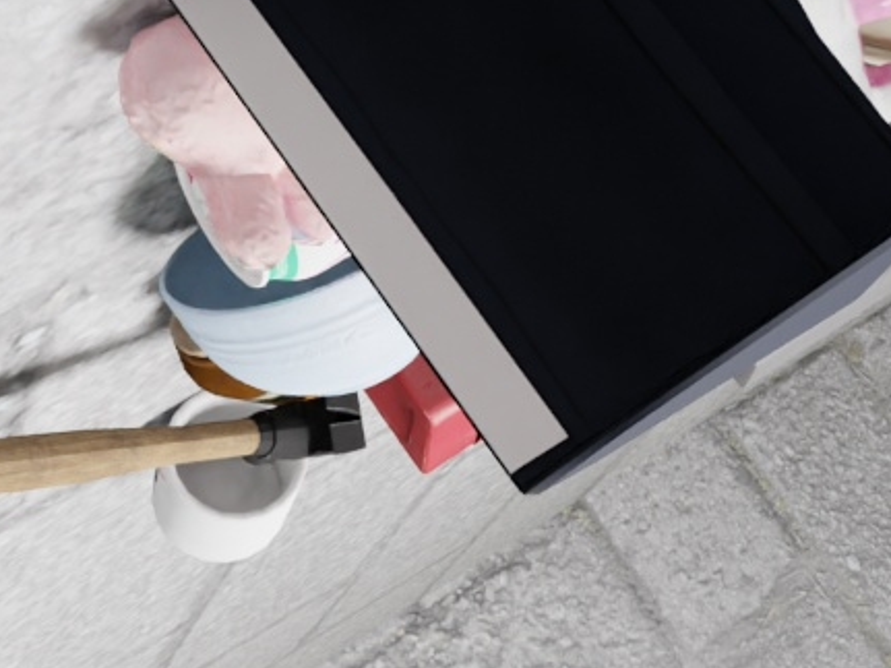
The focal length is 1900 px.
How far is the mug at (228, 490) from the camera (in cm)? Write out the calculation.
Endpoints: (226, 399), (226, 564)
Real size ≈ 10.8 cm
Size in the image = 564 - 399 = 165 px
Depth = focal length * real size / size in the image = 1900 * 10.8 / 165 = 124.4 cm
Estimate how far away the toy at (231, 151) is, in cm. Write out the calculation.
Endpoints: (137, 33), (309, 276)
Real size ≈ 11.6 cm
Size in the image = sqrt((309 - 137)^2 + (276 - 33)^2) = 298 px
Depth = focal length * real size / size in the image = 1900 * 11.6 / 298 = 74.0 cm
